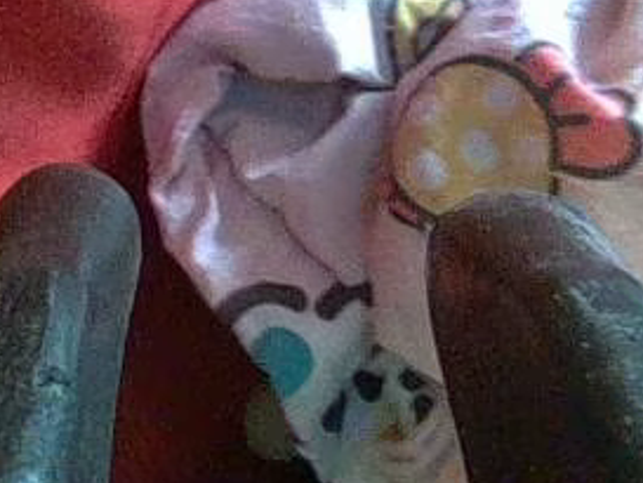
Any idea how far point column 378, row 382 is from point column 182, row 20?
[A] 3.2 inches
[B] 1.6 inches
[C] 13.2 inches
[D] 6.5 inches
D
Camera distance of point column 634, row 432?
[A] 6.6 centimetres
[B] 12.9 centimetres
A
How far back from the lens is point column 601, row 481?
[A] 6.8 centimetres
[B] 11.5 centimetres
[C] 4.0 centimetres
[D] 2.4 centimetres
A
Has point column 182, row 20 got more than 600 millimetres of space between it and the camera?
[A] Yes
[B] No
B
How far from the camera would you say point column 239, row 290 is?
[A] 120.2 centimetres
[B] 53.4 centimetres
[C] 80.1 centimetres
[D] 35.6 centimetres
D
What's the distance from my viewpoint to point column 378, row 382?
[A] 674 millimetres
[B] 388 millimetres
B
